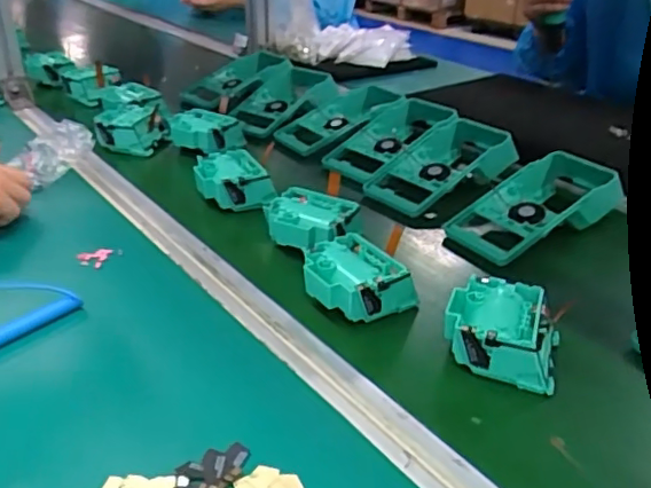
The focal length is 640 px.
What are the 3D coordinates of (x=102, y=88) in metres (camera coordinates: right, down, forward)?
(-0.340, -0.237, 0.977)

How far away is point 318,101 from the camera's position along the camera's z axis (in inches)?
37.32

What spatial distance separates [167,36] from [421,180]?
3.769 ft

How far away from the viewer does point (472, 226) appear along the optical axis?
26.26 inches

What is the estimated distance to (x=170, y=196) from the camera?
84.2 cm

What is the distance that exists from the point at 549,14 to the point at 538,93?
0.453 ft

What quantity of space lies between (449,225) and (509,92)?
1.634 ft

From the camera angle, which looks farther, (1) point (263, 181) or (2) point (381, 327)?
(1) point (263, 181)

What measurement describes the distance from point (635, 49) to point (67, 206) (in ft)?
2.64

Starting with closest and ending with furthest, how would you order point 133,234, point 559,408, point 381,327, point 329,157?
point 559,408 < point 381,327 < point 133,234 < point 329,157

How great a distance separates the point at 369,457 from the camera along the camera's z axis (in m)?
0.38

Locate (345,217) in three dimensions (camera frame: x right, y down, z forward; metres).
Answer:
(0.019, -0.025, 0.592)

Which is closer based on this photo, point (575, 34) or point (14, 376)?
point (14, 376)

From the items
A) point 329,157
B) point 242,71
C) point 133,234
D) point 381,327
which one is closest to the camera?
point 381,327

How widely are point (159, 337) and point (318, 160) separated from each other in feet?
1.24

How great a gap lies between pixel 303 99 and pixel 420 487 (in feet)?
2.25

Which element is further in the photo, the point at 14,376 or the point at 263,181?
the point at 263,181

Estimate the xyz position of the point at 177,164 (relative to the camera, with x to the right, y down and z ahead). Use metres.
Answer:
(-0.193, -0.103, 0.833)

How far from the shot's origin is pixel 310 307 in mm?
530

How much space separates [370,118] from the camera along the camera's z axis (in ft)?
2.83

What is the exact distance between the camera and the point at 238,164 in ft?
2.29

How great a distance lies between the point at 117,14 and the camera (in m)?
1.77

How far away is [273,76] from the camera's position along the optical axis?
102.1 cm
